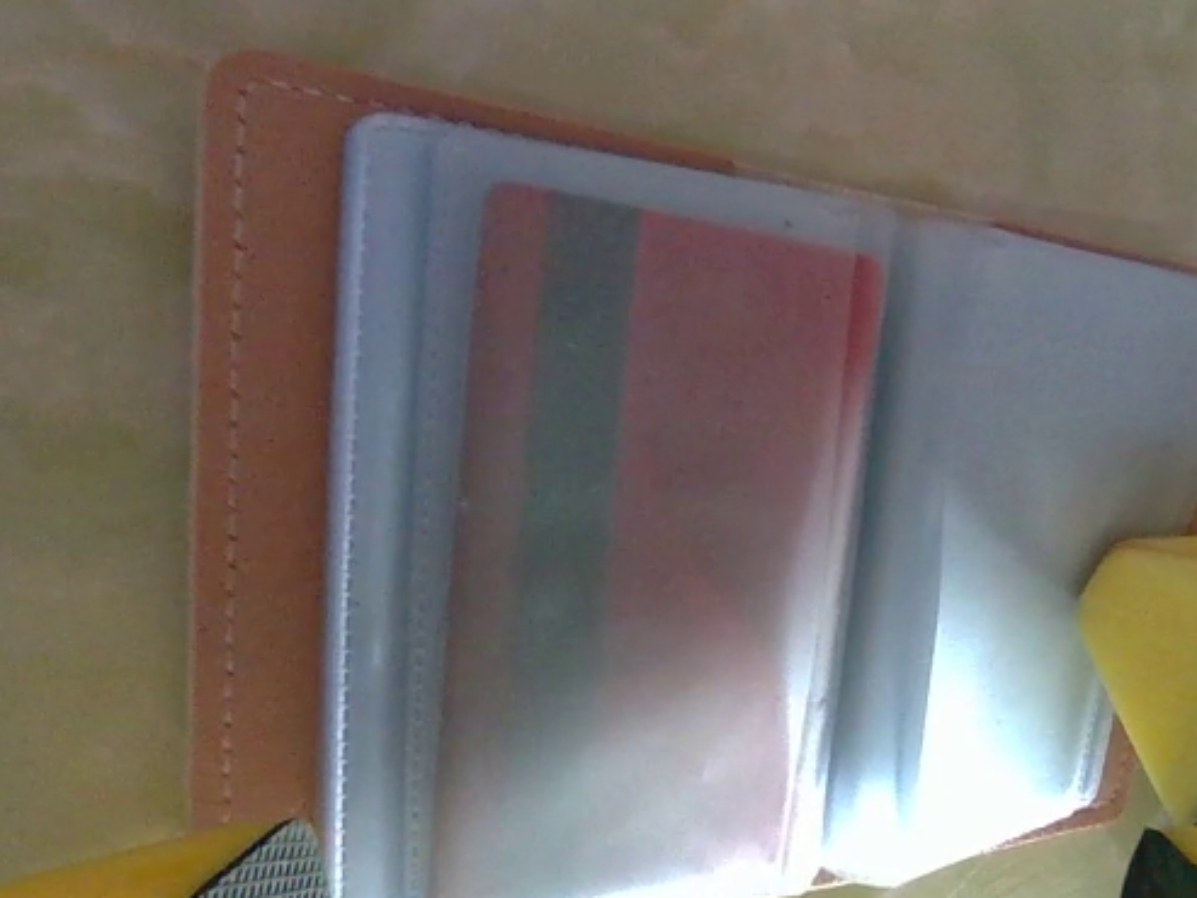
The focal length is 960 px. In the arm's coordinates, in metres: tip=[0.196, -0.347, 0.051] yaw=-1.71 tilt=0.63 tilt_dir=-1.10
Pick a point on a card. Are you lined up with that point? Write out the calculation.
Card: at (642, 569)
Spot straight below the gripper: (615, 724)
Gap right in the image ≈ 0.003 m
Gap up in the image ≈ 0.020 m
Image right, in the arm's axes = (cos(yaw), sin(yaw)) = (cos(-1.71), sin(-1.71)) = (-0.139, -0.990)
Image up, in the arm's axes = (-sin(yaw), cos(yaw)) = (0.990, -0.139)
Move = gap right × image right + gap up × image up = 0.003 × (-0.139, -0.990) + 0.020 × (0.990, -0.139) = (0.019, -0.006) m
Goal = tip + move = (0.196, -0.347) + (0.019, -0.006) = (0.215, -0.353) m
Length of the move = √(0.019² + (-0.006)²) = 0.01992 m
Lined up (within 0.02 m)? 0.01992 < 0.02, so yes
